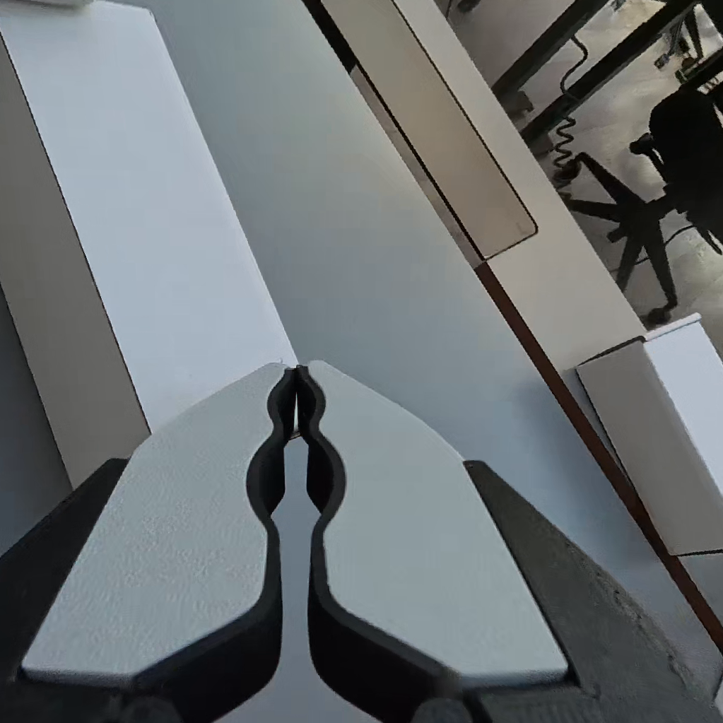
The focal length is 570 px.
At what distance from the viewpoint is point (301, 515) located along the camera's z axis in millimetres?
271

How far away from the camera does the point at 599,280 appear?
0.542 metres

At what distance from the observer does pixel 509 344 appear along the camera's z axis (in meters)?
0.426

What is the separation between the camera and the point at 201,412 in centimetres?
10.4

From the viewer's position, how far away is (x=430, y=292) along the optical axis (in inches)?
15.62

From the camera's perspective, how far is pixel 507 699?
61mm

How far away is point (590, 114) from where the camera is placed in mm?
2687

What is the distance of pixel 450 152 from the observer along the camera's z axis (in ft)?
1.585
